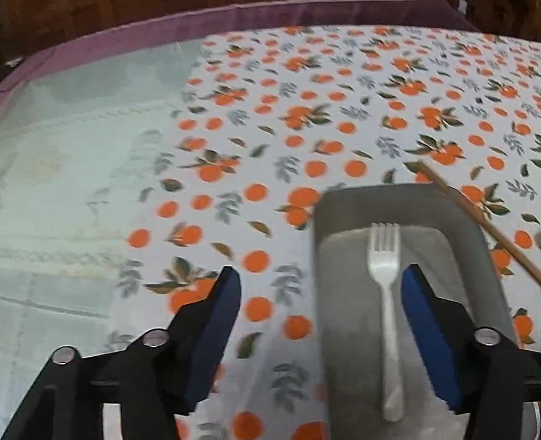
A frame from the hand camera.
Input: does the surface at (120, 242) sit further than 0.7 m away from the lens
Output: Nope.
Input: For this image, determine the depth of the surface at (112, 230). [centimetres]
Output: 31.9 cm.
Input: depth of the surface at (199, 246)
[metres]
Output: 0.291 m.
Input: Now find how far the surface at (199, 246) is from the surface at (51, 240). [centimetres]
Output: 19.3 cm.
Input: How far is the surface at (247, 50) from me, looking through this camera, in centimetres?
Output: 51.6 cm.
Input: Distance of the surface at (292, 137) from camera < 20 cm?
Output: Nope.
